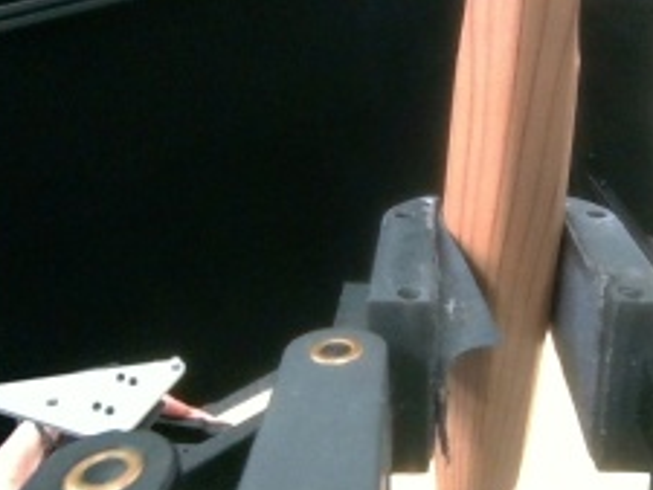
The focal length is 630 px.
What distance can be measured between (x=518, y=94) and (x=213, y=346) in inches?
50.36

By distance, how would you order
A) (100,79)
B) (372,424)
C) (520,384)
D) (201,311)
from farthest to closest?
(201,311) → (100,79) → (520,384) → (372,424)

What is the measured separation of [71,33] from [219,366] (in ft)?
2.19

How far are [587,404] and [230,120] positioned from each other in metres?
1.15

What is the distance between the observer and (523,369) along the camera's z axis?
0.10 metres

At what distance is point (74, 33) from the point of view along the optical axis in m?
1.07

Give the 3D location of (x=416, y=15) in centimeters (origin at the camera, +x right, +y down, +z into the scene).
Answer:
(17.6, -44.8, 119.9)

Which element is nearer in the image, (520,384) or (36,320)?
(520,384)

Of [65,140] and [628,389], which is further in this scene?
[65,140]

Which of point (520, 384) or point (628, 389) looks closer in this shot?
point (628, 389)

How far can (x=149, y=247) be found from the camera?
121.7cm

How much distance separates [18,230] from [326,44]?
61.3cm

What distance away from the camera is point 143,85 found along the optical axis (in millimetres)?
1124

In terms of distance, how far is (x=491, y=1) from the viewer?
2.97 inches

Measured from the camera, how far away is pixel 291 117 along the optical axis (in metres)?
1.21

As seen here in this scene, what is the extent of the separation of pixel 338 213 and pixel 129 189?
0.39m

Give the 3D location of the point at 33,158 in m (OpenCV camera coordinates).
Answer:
(-0.469, -0.145, 1.118)

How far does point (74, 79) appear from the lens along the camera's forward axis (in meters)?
1.09

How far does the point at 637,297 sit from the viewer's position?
7.1 centimetres

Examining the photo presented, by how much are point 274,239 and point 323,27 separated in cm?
41.7

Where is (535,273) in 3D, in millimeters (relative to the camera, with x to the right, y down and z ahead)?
(30, 4, 89)

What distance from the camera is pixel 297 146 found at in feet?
4.02

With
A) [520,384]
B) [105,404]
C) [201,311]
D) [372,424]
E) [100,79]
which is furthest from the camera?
[201,311]
